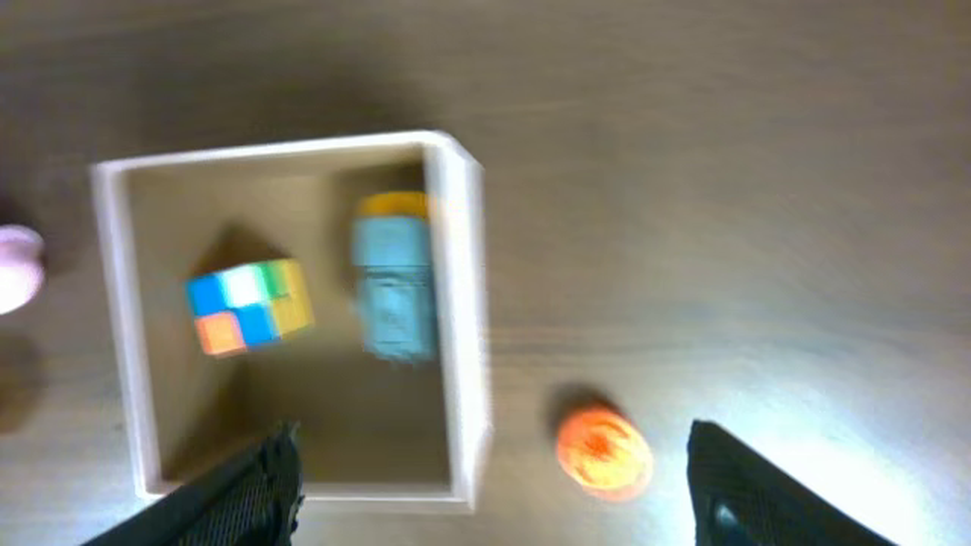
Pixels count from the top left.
Hit the container at (254, 203) sideways toward the nearest side edge of the frame. Which way is that, left or right?
Left

If I'm facing the camera, should I look to my left or right of the colourful puzzle cube at (248, 301) to find the orange disc at (604, 455)?
Left

If the image's left-right axis were kept as is, which side of the orange disc at (604, 455) would the colourful puzzle cube at (248, 301) be on: left or right?
Left

Suppose the gripper picks items starting from the bottom of the frame and working up. Which of the colourful puzzle cube at (248, 301) or the orange disc at (604, 455) does it pick second?
The colourful puzzle cube

